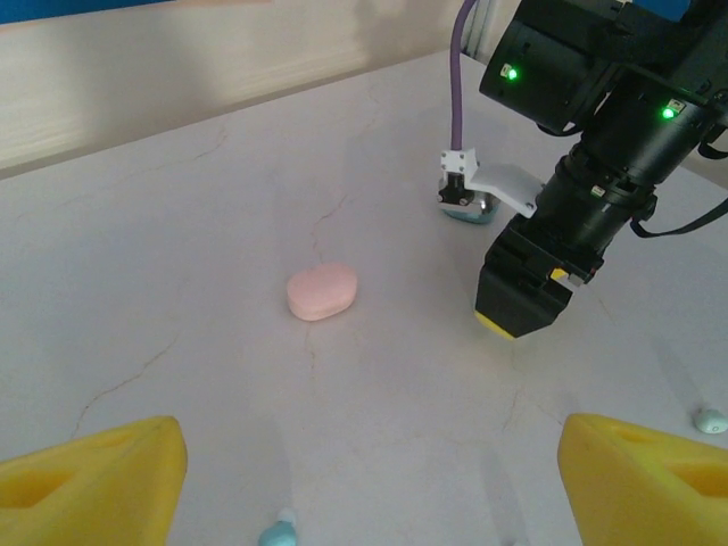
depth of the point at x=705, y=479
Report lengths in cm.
approx. 6.8 cm
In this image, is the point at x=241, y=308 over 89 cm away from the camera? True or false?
false
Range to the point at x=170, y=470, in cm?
approx. 8.8 cm
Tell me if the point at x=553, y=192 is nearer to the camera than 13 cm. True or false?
false
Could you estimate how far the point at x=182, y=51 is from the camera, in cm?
approx. 50.8 cm
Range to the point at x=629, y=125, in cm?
approx. 24.5 cm
